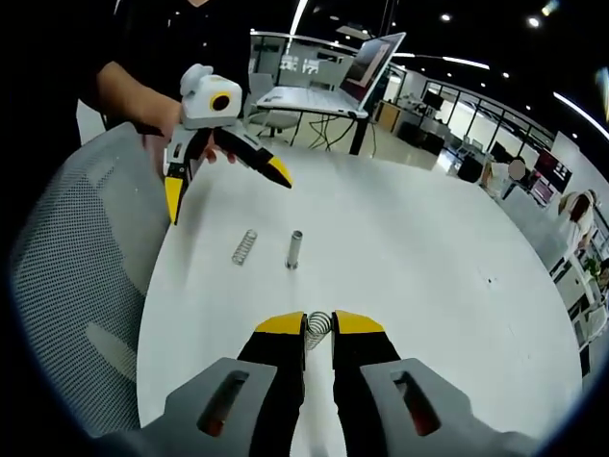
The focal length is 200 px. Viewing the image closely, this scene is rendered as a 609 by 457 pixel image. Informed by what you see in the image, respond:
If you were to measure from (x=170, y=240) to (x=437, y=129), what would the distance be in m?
5.64

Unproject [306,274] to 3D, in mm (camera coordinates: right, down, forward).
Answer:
(2, 59, 256)

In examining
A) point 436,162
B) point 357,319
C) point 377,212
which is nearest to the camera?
point 357,319

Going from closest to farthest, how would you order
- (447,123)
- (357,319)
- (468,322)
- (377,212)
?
1. (357,319)
2. (468,322)
3. (377,212)
4. (447,123)

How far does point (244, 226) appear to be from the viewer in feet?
0.98

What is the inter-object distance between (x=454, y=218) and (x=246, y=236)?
0.52m

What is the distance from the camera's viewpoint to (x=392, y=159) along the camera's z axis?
2.96 m

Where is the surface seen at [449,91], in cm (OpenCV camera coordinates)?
(405.3, -385.7, 366.2)

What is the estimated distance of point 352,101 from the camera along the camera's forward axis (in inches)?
17.92

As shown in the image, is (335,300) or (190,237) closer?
(335,300)

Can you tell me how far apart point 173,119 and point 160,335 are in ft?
0.90

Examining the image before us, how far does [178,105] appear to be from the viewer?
0.22 metres

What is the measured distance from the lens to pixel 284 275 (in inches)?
9.80

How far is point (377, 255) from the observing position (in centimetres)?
30.2

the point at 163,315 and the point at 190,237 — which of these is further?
the point at 190,237

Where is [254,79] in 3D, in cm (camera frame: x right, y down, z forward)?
(-52.9, -152.3, 164.2)

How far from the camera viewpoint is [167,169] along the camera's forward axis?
0.587ft

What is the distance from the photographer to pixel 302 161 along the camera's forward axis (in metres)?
0.50

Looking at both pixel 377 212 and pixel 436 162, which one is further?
pixel 436 162

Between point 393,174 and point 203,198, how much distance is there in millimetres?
517

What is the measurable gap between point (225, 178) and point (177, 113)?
186 millimetres

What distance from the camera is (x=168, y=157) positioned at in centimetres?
18.3

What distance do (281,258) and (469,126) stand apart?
6117 mm
